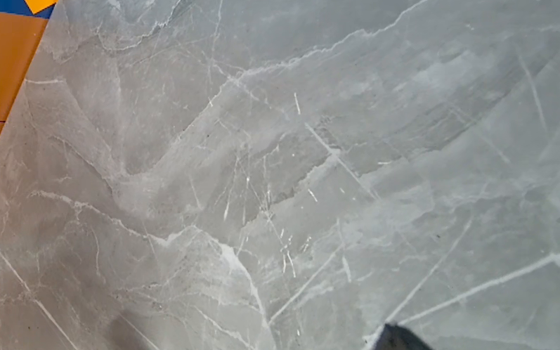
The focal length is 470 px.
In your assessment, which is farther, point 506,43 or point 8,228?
point 8,228

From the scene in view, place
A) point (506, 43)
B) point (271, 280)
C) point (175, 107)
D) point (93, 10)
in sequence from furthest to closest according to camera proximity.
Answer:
point (93, 10) > point (175, 107) > point (271, 280) > point (506, 43)

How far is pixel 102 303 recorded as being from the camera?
1.416 ft

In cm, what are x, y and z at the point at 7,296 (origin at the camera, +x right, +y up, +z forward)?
(-36.0, -15.7, 59.5)

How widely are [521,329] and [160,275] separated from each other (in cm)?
23.1

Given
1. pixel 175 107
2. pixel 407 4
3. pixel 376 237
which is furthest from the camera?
pixel 175 107

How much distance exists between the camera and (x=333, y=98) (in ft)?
0.87

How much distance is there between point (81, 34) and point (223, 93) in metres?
0.22

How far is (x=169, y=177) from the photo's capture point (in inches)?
14.11

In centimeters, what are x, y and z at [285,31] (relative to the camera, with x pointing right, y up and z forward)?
(0.3, 7.9, 28.0)

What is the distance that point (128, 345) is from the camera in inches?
15.99

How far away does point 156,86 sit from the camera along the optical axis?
1.186 feet

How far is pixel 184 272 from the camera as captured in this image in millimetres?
353

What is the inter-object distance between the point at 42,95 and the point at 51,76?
33mm

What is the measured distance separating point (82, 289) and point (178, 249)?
0.16 meters

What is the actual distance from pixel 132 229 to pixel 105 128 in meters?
0.09

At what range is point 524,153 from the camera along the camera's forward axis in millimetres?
217

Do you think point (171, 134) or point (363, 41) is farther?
point (171, 134)

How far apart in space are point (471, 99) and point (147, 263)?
25.9 centimetres

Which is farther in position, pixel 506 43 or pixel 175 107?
pixel 175 107

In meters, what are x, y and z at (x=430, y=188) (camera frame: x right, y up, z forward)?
(0.062, -0.003, 0.241)

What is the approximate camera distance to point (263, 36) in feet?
0.95

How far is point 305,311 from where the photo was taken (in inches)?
11.37
